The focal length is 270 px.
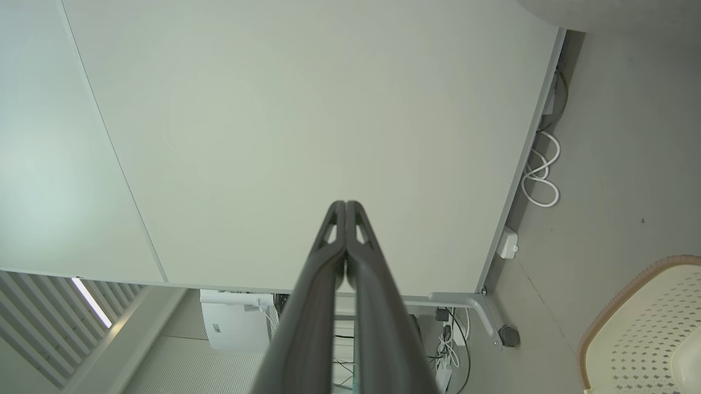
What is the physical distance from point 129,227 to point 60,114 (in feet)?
1.256

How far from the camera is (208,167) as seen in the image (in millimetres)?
758

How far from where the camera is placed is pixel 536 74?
0.614 m

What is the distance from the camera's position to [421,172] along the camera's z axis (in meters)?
0.747

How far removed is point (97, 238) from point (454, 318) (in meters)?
1.542

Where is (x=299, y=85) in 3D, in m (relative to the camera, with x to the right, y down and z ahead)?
(-0.118, -0.264, 0.646)

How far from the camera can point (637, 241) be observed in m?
0.463

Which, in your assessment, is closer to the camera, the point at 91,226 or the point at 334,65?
the point at 334,65

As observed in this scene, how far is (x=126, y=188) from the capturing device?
2.616 ft

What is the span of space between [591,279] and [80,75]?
1303 mm

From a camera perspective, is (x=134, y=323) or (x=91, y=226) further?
(x=134, y=323)

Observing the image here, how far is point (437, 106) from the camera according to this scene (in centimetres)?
65.9

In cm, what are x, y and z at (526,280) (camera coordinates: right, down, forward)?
(53.8, 26.3, 79.9)

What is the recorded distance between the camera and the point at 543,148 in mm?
729

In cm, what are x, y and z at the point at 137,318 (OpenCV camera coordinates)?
(-195.7, 115.2, 240.3)

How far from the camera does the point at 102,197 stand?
817 mm

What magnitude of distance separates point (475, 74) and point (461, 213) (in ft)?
1.286

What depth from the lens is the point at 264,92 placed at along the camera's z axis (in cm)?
65.5

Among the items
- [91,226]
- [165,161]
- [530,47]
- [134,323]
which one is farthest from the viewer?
[134,323]

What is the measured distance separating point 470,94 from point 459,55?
0.094m

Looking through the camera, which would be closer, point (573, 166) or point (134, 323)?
point (573, 166)

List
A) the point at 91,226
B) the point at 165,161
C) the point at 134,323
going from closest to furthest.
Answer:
the point at 165,161 < the point at 91,226 < the point at 134,323

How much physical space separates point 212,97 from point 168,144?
0.196 m
